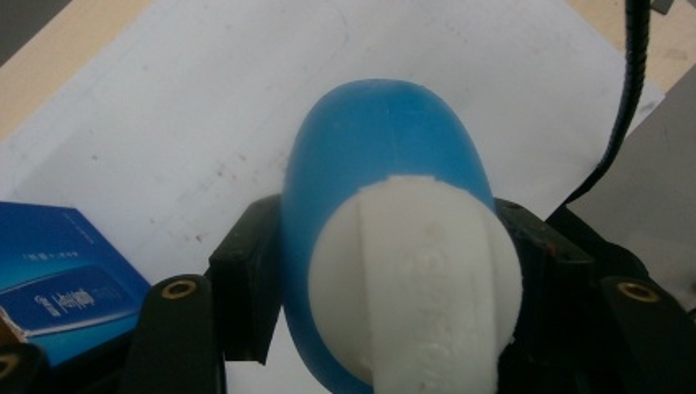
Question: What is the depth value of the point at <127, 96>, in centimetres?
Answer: 41.4 cm

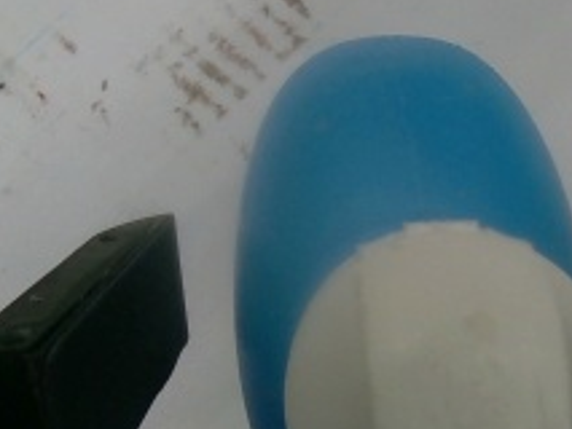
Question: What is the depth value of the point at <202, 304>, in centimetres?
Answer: 24.6 cm

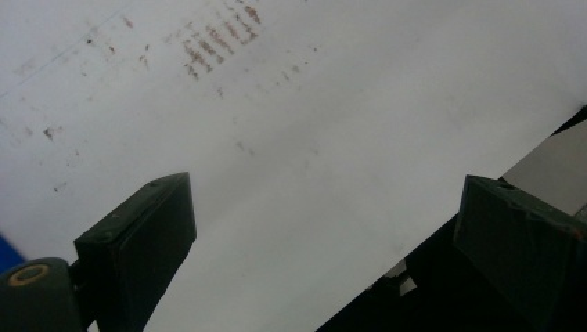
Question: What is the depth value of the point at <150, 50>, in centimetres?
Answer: 22.8 cm

